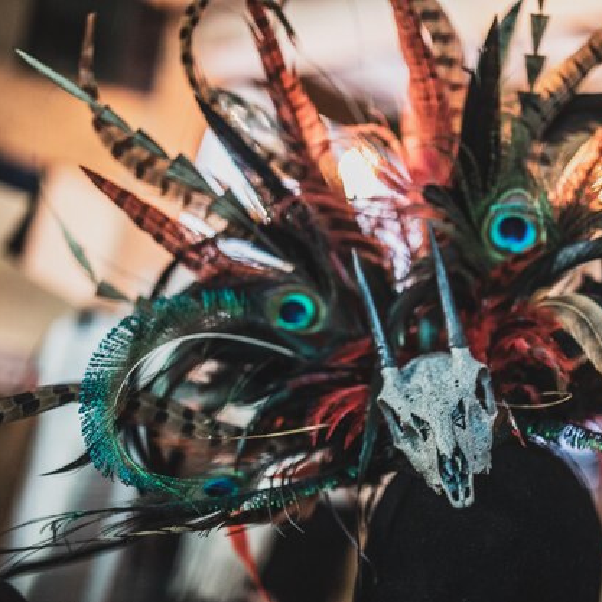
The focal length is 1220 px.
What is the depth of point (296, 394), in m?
0.898
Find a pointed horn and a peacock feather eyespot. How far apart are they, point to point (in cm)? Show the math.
Pointed horn: at (446, 296), depth ≈ 81.9 cm
Peacock feather eyespot: at (513, 225), depth ≈ 88.0 cm
Gap across the image ≈ 7.1 cm
Depth gap = 88.0 − 81.9 = 6.1 cm
Distance = √(gap across the image² + depth gap²) = √(7.1² + 6.1²) = 9.4 cm
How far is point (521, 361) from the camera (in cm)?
88.1
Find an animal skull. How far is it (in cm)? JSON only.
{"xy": [438, 400], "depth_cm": 79.8}
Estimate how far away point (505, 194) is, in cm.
87.8
